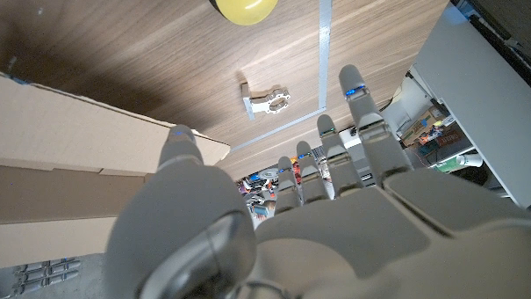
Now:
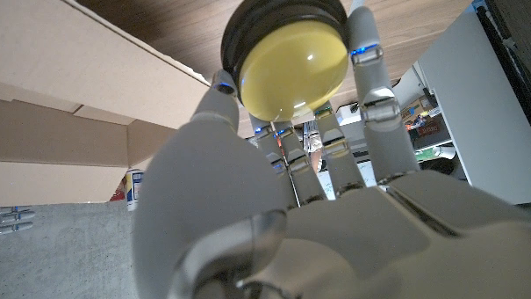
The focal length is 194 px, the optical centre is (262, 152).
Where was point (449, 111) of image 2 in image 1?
[463, 117]
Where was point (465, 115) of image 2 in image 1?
[483, 119]
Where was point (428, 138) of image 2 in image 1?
[450, 148]
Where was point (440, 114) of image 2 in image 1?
[455, 122]
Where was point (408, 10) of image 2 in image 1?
[374, 45]
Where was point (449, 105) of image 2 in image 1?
[462, 112]
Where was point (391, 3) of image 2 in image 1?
[355, 43]
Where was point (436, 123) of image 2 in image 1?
[455, 131]
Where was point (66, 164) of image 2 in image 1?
[91, 218]
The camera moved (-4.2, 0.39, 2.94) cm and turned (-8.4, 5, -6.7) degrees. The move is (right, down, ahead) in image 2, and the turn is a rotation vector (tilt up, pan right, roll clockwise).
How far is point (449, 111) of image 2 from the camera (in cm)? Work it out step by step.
Match in image 1: (463, 117)
Lens distortion: small
Without the rotation = (463, 117) rotated by (8.4, -5, 6.7) degrees = (440, 113)
Shift in x = 440 - 449 = -9 px, too small to triangulate
Estimated depth: about 136.2 cm
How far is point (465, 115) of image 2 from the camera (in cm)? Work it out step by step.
Match in image 1: (483, 119)
Lens distortion: small
Without the rotation = (483, 119) rotated by (8.4, -5, 6.7) degrees = (456, 117)
Shift in x = 456 - 465 = -9 px, too small to triangulate
Estimated depth: about 135.0 cm
